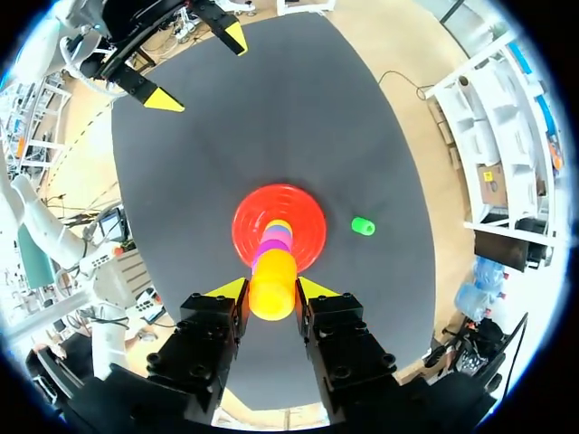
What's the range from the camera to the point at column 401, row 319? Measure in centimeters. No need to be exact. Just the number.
36
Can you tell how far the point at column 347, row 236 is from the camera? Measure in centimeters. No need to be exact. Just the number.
35
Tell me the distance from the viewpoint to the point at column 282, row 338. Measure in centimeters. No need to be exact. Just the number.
37
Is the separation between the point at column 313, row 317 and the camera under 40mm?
no
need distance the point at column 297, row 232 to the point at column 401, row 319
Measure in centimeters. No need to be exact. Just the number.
37
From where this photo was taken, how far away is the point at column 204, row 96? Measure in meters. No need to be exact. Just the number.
0.34
